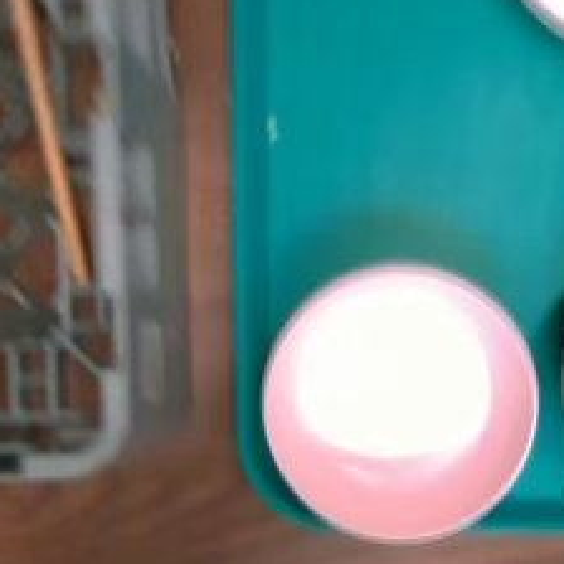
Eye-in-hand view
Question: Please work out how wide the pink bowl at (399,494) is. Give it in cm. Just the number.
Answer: 11.9

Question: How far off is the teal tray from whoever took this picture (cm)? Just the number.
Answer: 39.7

